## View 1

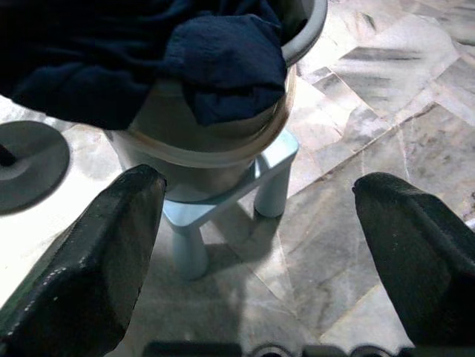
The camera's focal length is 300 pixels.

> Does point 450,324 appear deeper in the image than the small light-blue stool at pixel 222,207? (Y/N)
N
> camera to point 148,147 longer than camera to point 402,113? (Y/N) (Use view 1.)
N
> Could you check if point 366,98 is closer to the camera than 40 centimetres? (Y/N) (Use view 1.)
N
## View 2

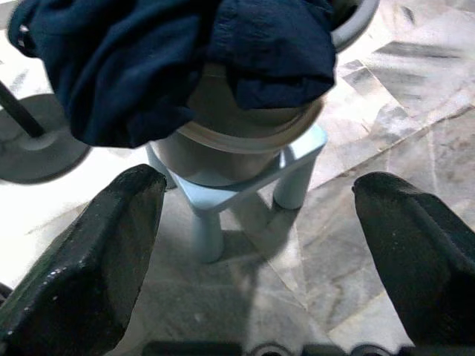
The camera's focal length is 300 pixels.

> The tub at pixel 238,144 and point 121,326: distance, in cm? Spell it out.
twenty-five centimetres
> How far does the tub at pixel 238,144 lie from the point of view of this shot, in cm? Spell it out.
thirty-one centimetres
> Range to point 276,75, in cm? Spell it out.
nineteen centimetres
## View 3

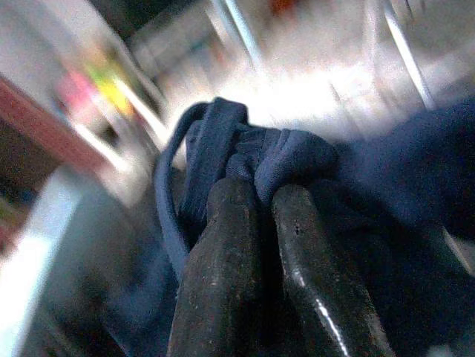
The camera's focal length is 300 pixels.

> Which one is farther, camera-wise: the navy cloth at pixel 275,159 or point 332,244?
the navy cloth at pixel 275,159
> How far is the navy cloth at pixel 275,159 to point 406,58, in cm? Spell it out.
eighty-four centimetres
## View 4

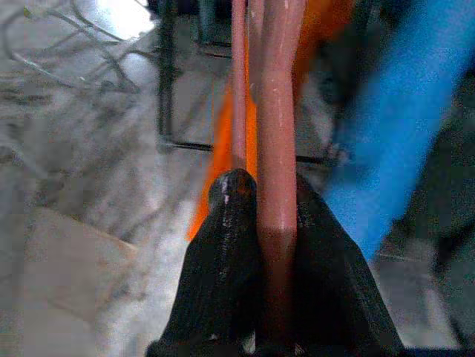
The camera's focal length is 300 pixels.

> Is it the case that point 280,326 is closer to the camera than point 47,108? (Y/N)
Y
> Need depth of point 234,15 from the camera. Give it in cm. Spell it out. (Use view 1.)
twenty-three centimetres
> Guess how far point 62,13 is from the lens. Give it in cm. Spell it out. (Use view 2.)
nineteen centimetres
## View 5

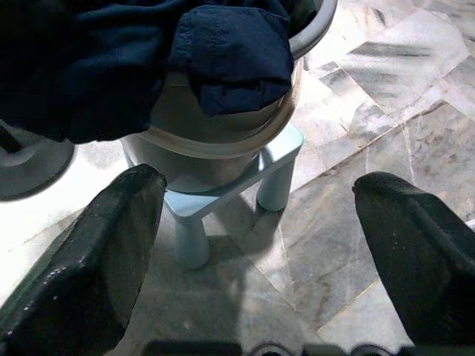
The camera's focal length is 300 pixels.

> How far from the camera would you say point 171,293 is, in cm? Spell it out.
sixty-eight centimetres
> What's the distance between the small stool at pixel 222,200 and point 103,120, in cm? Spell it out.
thirty-three centimetres
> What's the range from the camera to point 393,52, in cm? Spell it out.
one hundred fourteen centimetres
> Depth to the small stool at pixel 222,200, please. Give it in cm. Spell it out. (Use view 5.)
fifty-two centimetres
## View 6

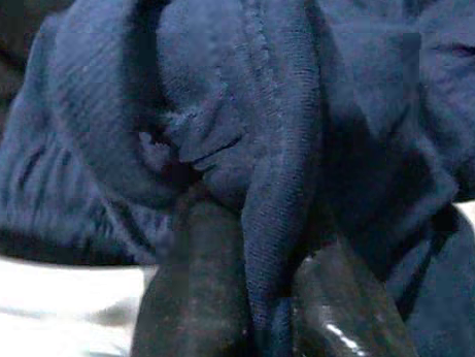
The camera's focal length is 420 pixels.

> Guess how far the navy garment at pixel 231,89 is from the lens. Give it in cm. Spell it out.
seven centimetres
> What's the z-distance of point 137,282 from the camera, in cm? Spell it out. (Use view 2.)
eight centimetres
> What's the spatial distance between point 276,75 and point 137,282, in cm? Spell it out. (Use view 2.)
sixteen centimetres
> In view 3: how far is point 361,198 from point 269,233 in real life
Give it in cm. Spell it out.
five centimetres
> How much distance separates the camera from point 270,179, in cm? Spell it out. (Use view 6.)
six centimetres
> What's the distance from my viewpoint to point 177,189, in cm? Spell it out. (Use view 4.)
ninety-four centimetres
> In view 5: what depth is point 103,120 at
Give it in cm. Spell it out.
twenty-one centimetres
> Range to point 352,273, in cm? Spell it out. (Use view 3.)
six centimetres
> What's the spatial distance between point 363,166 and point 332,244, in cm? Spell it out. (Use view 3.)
six centimetres
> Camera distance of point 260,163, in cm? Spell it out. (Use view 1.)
fifty-four centimetres
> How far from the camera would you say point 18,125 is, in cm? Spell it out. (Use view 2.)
eighty-two centimetres
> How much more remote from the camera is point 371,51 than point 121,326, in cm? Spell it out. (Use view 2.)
one hundred two centimetres
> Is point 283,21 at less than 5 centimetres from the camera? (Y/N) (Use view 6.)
N
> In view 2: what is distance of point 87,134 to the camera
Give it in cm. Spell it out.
twenty-two centimetres
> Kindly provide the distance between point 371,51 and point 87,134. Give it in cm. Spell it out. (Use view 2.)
one hundred thirteen centimetres
